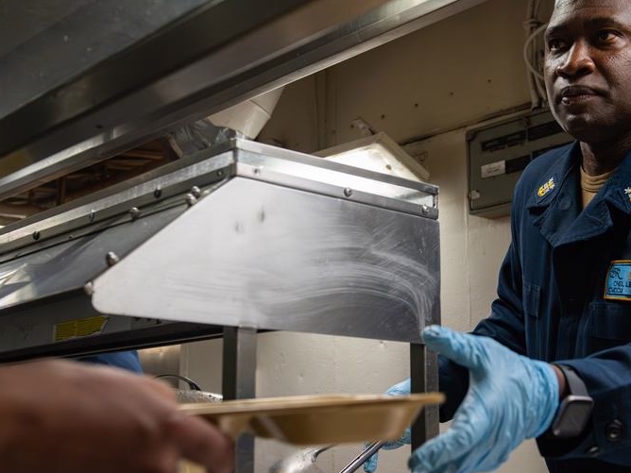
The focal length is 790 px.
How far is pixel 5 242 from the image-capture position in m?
1.60

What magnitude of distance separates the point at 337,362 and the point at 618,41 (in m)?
2.56

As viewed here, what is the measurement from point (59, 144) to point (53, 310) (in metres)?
0.36

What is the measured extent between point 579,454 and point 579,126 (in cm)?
84

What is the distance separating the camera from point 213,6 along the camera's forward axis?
112 centimetres

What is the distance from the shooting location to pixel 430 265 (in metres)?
1.31

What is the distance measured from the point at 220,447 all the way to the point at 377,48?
3.69m

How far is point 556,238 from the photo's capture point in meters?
1.67

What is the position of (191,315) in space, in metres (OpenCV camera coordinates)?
(-0.15, 0.10, 0.99)

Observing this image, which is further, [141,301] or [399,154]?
[399,154]

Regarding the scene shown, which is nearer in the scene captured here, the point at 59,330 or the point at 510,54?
the point at 59,330

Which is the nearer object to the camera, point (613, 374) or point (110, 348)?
point (613, 374)

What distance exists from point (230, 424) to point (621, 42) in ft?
4.28

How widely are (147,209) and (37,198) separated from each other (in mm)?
4384

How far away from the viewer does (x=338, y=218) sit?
117 centimetres

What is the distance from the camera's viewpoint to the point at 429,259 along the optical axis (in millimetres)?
1309

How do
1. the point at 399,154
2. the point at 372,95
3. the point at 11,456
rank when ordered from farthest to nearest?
1. the point at 372,95
2. the point at 399,154
3. the point at 11,456

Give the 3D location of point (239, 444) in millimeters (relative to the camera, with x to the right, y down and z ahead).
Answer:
(-97, 265, 1007)

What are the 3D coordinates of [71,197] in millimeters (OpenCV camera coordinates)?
(-1590, -252, 5199)

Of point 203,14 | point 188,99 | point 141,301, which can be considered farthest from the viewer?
point 188,99

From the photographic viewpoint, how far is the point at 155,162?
16.0ft

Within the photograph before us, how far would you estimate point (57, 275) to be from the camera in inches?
45.0

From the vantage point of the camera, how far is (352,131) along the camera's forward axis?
14.0ft
